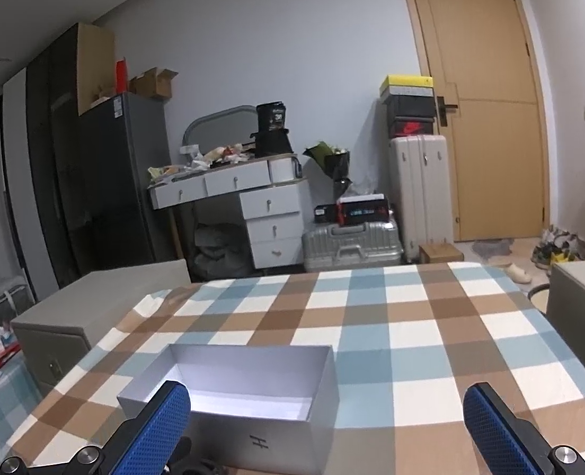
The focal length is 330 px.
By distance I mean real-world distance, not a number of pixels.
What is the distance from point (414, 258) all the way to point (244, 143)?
4.357ft

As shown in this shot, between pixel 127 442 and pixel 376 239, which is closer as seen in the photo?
pixel 127 442

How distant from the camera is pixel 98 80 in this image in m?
2.088

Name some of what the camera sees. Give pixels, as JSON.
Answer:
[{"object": "box", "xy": [262, 414]}]

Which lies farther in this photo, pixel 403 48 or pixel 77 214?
pixel 77 214

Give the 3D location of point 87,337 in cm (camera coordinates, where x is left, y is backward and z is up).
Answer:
(36.7, -47.4, -15.6)

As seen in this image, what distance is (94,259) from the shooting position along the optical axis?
224.0cm

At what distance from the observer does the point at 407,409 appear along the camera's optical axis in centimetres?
24.8

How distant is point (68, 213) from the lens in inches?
86.18

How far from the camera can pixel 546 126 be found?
1.717 metres

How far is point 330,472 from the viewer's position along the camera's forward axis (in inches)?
7.82

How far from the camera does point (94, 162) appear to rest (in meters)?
1.958

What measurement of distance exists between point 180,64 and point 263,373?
8.343ft

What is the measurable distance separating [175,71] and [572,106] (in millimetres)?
2796

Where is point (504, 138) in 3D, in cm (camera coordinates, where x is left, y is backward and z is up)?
(-141.3, -184.3, 74.8)

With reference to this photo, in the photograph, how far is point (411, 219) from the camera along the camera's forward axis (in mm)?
1625

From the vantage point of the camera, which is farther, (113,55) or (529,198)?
(113,55)

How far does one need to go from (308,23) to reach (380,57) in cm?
55.9
